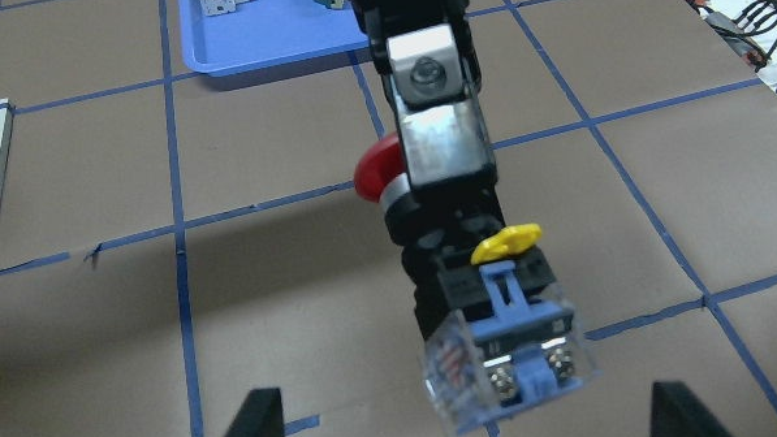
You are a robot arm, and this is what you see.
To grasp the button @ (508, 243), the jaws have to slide right.
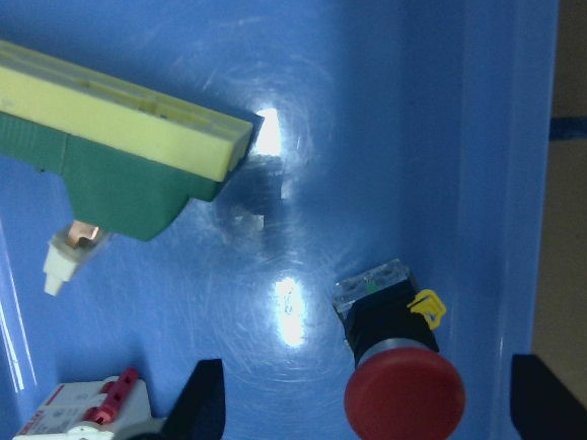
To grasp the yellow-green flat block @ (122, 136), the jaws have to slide left.
